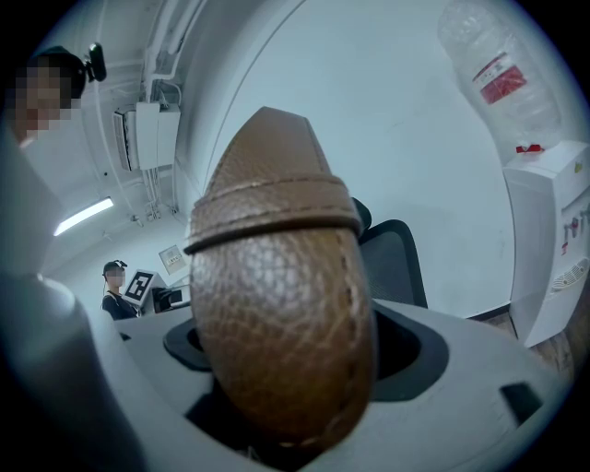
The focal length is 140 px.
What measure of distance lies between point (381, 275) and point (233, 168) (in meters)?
0.544

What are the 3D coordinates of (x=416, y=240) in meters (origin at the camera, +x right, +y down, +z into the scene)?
(0.565, 0.035, 0.523)

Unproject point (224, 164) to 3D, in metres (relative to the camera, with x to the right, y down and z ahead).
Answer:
(-0.039, -0.038, 0.068)

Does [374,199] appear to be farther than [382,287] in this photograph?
Yes

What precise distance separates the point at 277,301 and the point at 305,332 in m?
0.015

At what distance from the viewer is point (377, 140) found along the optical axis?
18.51 inches

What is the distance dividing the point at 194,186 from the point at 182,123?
1.040 m

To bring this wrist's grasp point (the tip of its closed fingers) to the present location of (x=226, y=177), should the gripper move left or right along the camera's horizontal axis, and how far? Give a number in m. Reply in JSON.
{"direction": "left", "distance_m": 0.028}

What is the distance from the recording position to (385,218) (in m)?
0.582

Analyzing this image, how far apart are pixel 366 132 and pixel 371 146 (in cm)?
6.5

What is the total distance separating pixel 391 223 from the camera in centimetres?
46.7

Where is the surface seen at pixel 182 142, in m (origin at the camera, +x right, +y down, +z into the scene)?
(-1.804, -1.465, 1.655)

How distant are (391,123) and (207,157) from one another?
1.703 meters

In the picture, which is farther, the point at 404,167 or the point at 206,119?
the point at 206,119

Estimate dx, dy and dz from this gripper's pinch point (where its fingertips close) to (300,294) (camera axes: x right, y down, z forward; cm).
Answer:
(0.9, -3.1, -5.9)

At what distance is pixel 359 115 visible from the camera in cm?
45.9

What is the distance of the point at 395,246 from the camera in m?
0.437

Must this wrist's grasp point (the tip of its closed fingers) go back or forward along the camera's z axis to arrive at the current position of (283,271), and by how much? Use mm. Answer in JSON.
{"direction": "back", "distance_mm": 57}

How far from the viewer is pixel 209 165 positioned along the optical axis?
53.56 inches

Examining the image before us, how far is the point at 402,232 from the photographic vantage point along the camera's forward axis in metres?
0.432

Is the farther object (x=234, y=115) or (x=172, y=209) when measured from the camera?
(x=172, y=209)

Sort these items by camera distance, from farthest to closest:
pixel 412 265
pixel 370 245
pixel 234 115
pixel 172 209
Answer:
pixel 172 209 → pixel 234 115 → pixel 370 245 → pixel 412 265

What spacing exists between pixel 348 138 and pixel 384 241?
473 millimetres

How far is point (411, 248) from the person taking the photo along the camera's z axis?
1.327 feet

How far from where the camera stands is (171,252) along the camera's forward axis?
2591 mm

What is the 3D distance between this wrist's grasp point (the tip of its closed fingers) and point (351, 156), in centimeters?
66.6

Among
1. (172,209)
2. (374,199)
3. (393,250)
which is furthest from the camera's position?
(172,209)
